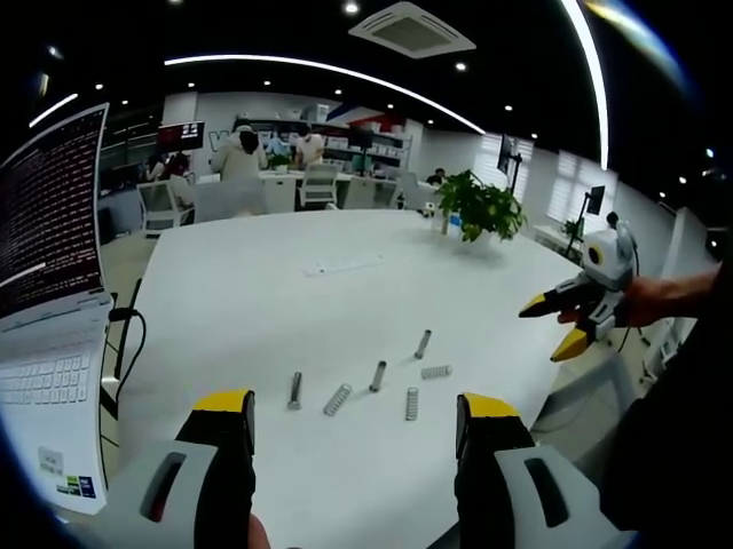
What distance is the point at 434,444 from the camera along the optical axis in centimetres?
25.9

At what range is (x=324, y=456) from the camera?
23.2 centimetres

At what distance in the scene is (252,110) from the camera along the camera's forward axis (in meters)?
4.162

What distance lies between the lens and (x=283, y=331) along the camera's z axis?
41.4cm

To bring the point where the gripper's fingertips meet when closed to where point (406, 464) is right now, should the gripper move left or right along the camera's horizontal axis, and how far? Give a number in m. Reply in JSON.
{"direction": "right", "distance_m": 0.051}

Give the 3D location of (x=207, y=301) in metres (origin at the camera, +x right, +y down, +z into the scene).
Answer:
(-0.328, 0.034, 0.444)

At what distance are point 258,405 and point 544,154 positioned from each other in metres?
6.493

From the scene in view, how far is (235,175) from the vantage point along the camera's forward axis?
1884mm

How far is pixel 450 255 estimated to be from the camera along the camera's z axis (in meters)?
0.888

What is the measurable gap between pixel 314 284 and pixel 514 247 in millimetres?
1263

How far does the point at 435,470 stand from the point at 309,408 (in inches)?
7.28

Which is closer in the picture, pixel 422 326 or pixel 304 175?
pixel 422 326

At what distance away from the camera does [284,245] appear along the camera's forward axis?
2.465 feet

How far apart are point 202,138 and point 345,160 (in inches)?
145.68

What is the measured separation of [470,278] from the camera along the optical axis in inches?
28.77

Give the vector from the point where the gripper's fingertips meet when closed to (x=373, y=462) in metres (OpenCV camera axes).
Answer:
(0.012, 0.154, 0.118)

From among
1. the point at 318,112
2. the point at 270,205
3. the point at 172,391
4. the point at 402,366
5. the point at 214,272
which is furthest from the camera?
the point at 318,112

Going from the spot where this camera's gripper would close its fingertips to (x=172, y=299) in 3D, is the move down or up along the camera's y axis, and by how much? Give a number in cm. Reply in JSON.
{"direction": "up", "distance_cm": 2.7}

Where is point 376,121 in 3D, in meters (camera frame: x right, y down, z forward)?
(0.413, -4.501, 5.561)

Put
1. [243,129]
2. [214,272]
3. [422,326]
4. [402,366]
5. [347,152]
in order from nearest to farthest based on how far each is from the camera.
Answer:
[402,366] → [422,326] → [214,272] → [243,129] → [347,152]

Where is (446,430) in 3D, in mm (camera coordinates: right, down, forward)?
(118, 202, 278)

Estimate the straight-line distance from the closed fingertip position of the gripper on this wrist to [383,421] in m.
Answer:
0.213

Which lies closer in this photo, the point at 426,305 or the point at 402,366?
the point at 402,366

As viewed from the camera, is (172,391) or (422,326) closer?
(172,391)

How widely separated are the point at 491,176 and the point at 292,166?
4785 mm

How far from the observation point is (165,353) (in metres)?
0.301

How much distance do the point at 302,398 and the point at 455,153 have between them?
288.60 inches
